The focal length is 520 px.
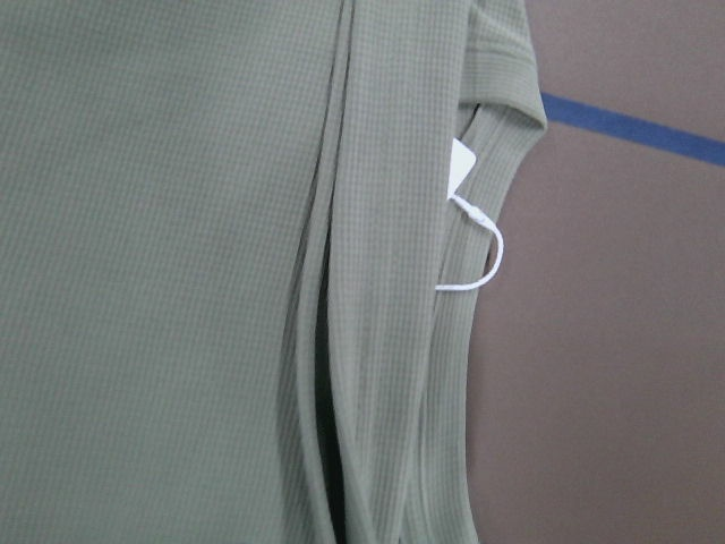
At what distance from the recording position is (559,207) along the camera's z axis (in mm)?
196

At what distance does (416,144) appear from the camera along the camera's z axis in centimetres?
17.8

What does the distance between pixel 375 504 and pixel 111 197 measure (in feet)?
0.42

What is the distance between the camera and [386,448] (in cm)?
17.6

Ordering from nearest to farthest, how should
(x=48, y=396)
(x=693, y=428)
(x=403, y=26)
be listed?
(x=48, y=396) < (x=403, y=26) < (x=693, y=428)

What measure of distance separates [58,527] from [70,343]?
0.05 meters

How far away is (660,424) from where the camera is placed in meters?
0.20

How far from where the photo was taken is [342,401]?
0.550 ft

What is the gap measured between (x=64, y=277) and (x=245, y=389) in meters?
0.06

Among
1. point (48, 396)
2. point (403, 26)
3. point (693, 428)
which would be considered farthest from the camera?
point (693, 428)

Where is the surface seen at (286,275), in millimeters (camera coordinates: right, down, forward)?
(-26, 2, 171)

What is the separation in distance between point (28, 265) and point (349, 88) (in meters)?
0.11

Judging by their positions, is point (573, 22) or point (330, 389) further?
point (573, 22)

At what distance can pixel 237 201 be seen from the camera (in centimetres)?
16.8

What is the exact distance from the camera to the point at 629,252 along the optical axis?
0.671 ft

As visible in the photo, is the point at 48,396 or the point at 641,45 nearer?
the point at 48,396

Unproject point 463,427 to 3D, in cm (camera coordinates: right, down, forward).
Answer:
(3.5, 5.5, 18.4)

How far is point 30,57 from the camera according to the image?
15.7 centimetres

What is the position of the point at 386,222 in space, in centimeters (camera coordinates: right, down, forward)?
(0.8, -1.6, 17.6)

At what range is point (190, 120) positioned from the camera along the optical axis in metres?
0.17

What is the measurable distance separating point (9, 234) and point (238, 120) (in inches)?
2.98

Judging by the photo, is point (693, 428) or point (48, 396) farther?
point (693, 428)

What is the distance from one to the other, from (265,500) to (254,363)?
0.144ft
